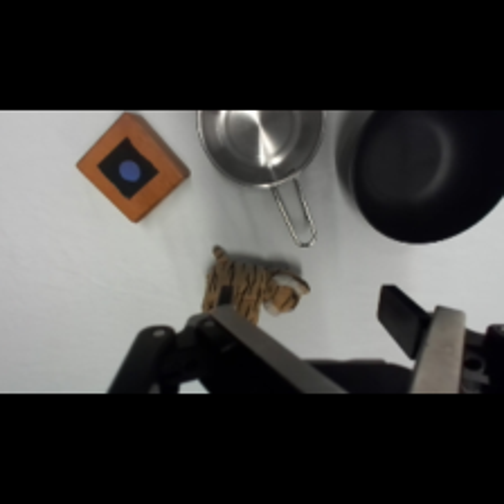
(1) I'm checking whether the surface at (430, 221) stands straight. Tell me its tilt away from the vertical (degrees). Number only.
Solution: 22
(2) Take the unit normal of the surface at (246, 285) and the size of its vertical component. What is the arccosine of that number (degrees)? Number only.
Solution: 31
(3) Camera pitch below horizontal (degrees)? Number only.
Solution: 71
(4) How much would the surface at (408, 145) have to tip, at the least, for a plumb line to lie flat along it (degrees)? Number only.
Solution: 88
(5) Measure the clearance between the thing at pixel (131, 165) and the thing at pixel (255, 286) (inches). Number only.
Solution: 3.5
